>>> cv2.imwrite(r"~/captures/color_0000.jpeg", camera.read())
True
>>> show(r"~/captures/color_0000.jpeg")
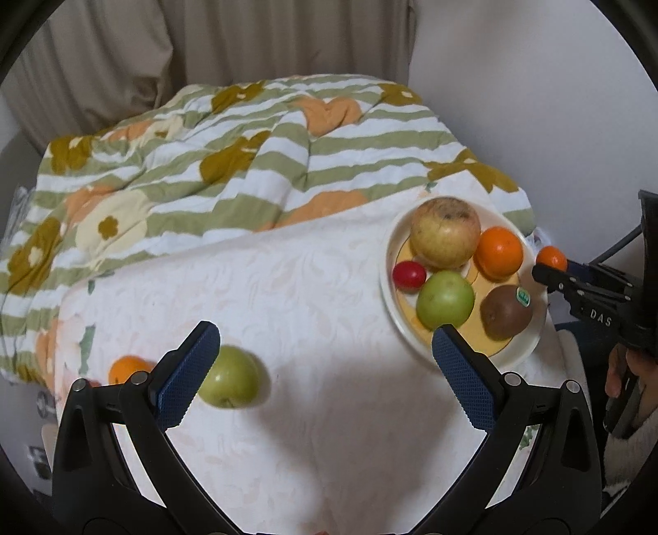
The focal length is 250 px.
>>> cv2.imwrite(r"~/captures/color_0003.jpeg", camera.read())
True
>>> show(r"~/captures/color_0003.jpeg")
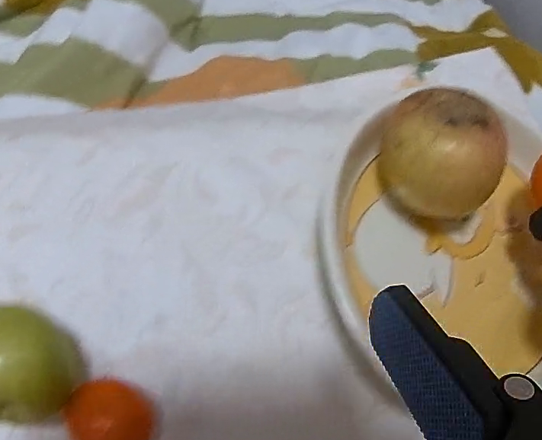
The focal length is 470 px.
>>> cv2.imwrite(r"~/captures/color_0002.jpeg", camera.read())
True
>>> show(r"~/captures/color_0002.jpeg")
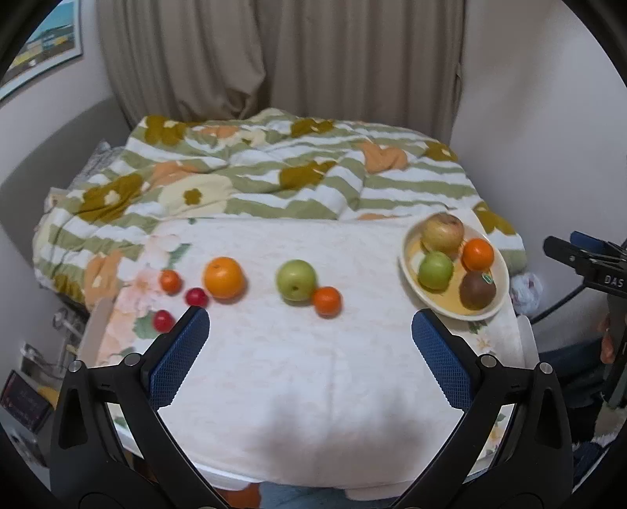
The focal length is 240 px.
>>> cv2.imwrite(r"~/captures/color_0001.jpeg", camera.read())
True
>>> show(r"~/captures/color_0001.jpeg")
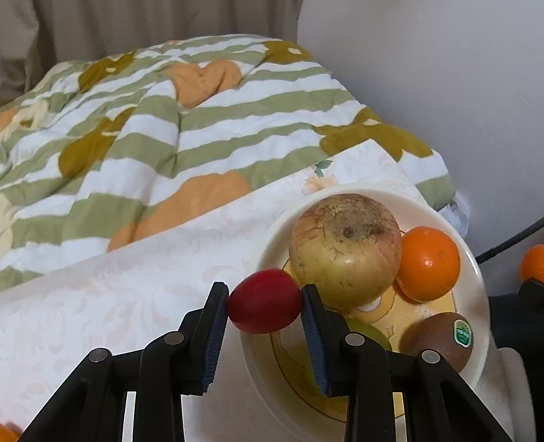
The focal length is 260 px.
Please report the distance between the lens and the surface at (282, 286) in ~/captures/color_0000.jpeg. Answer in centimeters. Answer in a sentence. The surface at (282, 286) in ~/captures/color_0000.jpeg lies at roughly 24.5 centimeters from the camera.
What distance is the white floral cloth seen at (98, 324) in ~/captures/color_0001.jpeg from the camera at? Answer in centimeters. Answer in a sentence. Measured from the camera, the white floral cloth seen at (98, 324) in ~/captures/color_0001.jpeg is 15.0 centimeters away.
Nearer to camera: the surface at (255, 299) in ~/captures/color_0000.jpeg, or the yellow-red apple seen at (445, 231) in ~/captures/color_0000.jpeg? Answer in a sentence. Out of the surface at (255, 299) in ~/captures/color_0000.jpeg and the yellow-red apple seen at (445, 231) in ~/captures/color_0000.jpeg, closest to the camera is the yellow-red apple seen at (445, 231) in ~/captures/color_0000.jpeg.
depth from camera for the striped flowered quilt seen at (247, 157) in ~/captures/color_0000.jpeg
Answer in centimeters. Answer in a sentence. As far as I can tell, the striped flowered quilt seen at (247, 157) in ~/captures/color_0000.jpeg is 57.4 centimeters from the camera.
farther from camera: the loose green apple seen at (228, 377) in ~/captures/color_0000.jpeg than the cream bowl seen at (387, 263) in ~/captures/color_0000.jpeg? No.
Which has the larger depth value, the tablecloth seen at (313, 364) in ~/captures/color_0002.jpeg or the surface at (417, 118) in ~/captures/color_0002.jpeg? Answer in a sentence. Of the pair the tablecloth seen at (313, 364) in ~/captures/color_0002.jpeg and the surface at (417, 118) in ~/captures/color_0002.jpeg, the one farther out is the surface at (417, 118) in ~/captures/color_0002.jpeg.
